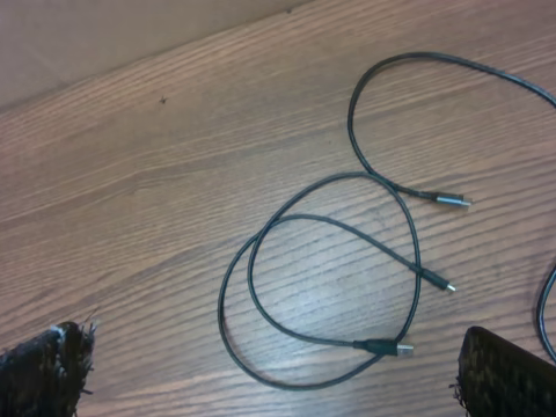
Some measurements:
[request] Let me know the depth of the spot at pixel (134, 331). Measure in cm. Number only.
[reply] 36.9
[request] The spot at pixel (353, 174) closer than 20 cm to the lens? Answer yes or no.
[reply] No
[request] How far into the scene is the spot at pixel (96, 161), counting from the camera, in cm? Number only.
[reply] 43.5
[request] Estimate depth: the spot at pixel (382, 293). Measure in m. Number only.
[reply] 0.335
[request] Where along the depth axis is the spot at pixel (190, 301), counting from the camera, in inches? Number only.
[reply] 14.4
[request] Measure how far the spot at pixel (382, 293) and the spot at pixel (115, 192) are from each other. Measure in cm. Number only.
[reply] 30.2
